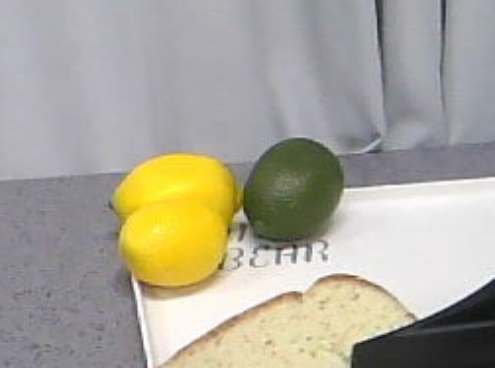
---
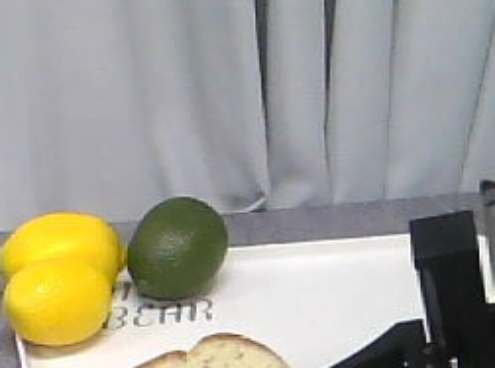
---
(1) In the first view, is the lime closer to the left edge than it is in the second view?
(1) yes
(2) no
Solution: (2)
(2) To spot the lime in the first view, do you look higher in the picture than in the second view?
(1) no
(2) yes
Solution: (2)
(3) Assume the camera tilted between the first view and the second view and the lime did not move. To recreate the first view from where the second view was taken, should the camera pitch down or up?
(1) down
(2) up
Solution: (1)
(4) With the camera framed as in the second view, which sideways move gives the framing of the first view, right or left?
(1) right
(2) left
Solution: (2)
